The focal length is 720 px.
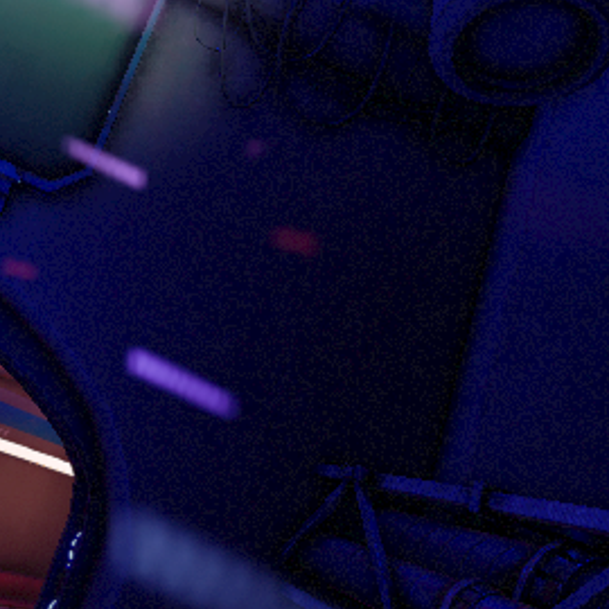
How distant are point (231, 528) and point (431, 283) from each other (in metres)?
5.75

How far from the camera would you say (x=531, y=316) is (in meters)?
13.5

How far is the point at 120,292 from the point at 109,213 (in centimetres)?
136

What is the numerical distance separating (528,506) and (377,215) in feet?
22.3

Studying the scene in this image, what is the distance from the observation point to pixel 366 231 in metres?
13.7

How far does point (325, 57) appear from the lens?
1379cm

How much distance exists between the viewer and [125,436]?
37.1ft

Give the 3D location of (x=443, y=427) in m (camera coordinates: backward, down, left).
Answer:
(-13.79, 2.11, -2.25)

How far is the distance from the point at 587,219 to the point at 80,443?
992 centimetres

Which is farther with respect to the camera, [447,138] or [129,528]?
[447,138]

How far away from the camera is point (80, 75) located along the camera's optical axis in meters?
11.1

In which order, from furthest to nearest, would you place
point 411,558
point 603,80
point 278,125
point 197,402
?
1. point 603,80
2. point 278,125
3. point 197,402
4. point 411,558

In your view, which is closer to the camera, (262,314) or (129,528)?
(129,528)

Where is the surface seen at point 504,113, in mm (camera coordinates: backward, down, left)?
(-14922, -3721, -3639)

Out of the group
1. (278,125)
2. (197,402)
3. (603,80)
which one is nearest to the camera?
(197,402)

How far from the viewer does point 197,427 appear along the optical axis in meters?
11.8

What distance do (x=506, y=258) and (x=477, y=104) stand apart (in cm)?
303

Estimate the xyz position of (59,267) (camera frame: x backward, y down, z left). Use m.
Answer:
(-11.19, -0.61, 4.00)

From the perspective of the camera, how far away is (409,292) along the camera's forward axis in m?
13.9

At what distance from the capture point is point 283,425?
492 inches

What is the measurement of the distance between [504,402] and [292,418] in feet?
11.3

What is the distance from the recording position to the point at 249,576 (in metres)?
11.9
